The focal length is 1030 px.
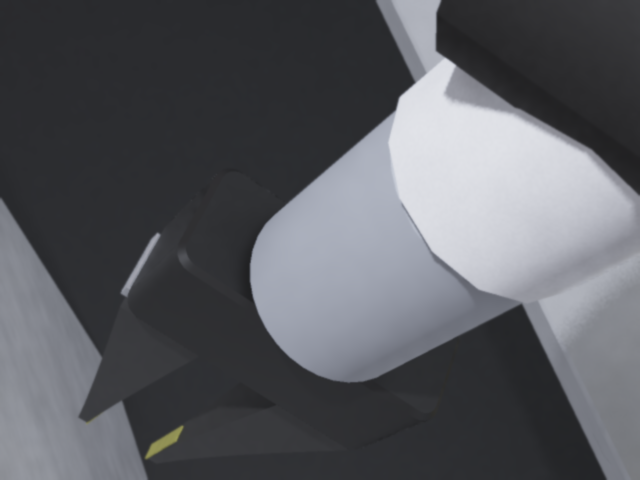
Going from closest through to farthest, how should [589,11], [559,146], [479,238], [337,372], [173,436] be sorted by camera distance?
[589,11] → [559,146] → [479,238] → [337,372] → [173,436]

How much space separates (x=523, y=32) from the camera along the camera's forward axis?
6.38 inches

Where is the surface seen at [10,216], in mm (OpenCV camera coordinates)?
(-262, -20, 874)

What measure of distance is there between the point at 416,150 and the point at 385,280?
34 mm

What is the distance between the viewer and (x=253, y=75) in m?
1.598

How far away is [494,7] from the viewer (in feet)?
0.534

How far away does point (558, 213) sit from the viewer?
7.43 inches

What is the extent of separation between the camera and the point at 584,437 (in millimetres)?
1410

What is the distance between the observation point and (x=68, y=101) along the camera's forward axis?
1.571 meters

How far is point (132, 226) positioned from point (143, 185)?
0.218 feet

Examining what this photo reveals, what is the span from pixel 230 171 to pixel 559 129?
126 millimetres

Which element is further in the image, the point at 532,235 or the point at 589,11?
the point at 532,235

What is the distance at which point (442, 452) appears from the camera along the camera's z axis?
1.396 meters

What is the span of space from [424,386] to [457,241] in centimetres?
9.4

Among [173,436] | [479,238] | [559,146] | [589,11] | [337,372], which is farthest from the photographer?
[173,436]

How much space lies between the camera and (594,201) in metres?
0.183

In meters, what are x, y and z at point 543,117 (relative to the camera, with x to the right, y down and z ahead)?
(0.038, -0.021, 0.178)

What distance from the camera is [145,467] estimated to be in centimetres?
137.6

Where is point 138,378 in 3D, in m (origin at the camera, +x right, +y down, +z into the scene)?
(-0.061, 0.047, 0.350)

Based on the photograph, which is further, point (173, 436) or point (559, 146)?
point (173, 436)

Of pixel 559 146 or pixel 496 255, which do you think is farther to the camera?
pixel 496 255

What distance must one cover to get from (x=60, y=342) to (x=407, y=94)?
0.747 m

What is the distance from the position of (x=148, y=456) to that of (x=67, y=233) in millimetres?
1120
